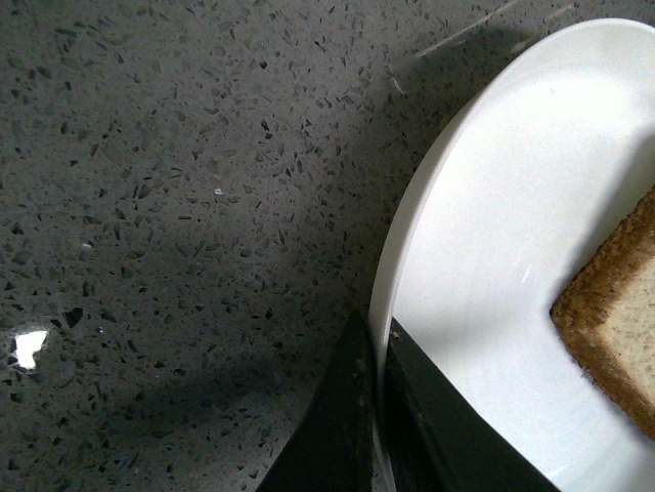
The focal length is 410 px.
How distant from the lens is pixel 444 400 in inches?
2.74

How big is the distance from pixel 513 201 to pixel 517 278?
0.025 metres

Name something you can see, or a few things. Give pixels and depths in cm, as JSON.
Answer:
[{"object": "plate", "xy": [491, 205], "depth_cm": 12.2}]

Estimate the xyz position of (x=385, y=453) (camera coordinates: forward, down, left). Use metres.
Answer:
(0.084, 0.041, -0.012)

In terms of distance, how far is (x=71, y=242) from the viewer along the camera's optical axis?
3.27 inches

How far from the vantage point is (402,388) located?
0.237 ft

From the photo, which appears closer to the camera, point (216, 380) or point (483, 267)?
point (216, 380)

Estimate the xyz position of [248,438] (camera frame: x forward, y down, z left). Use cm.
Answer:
(10.3, 4.7, 2.0)

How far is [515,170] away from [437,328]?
55mm

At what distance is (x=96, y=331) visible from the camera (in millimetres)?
86

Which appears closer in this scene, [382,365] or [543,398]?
[382,365]

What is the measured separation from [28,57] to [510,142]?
0.398 ft

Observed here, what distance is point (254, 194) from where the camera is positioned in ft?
0.335

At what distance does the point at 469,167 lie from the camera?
0.379 ft

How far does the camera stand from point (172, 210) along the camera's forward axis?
9.2cm

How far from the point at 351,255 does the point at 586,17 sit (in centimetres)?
14.4

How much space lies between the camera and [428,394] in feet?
0.232

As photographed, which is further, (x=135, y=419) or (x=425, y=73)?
(x=425, y=73)
